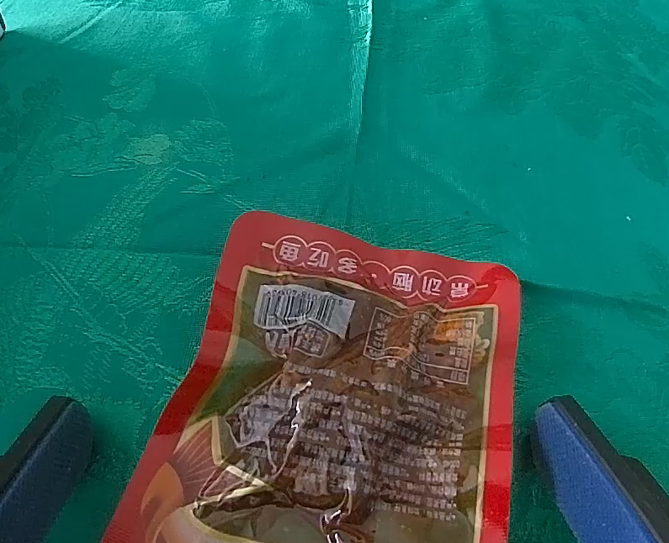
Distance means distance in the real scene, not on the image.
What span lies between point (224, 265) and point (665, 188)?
0.153 m

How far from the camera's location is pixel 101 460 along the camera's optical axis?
104 millimetres

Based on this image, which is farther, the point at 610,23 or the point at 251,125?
the point at 610,23

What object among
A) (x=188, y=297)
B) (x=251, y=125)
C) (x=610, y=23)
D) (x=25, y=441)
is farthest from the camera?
(x=610, y=23)

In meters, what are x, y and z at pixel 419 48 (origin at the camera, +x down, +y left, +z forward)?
(-0.091, -0.036, 0.195)

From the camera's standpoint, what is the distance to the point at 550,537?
0.098 m

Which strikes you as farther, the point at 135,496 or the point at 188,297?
the point at 188,297

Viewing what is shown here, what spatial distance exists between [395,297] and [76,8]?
226mm

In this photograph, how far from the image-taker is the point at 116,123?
0.166 m

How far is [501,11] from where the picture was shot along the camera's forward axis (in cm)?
21.9

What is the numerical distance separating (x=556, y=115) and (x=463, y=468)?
0.450 ft

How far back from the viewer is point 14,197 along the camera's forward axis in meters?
0.146

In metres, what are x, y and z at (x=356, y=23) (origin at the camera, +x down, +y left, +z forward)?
(-0.107, -0.010, 0.205)

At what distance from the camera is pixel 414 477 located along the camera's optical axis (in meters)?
0.097

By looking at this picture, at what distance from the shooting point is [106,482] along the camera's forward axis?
0.333 ft

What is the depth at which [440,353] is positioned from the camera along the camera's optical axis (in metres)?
0.116

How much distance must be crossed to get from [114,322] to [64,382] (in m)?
0.020

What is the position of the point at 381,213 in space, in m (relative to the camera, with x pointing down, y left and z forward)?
(-0.016, -0.013, 0.146)

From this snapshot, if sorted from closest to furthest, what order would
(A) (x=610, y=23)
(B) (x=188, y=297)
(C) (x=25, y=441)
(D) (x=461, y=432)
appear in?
(C) (x=25, y=441) < (D) (x=461, y=432) < (B) (x=188, y=297) < (A) (x=610, y=23)

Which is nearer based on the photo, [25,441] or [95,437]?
[25,441]

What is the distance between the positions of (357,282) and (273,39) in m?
0.124

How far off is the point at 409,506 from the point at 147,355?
0.231 feet

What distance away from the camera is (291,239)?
0.131 metres
